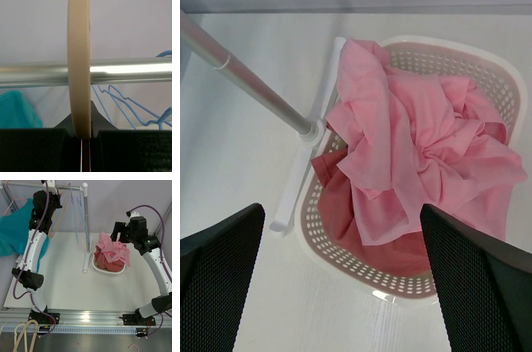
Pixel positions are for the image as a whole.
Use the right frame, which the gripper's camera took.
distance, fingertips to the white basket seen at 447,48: 346 millimetres
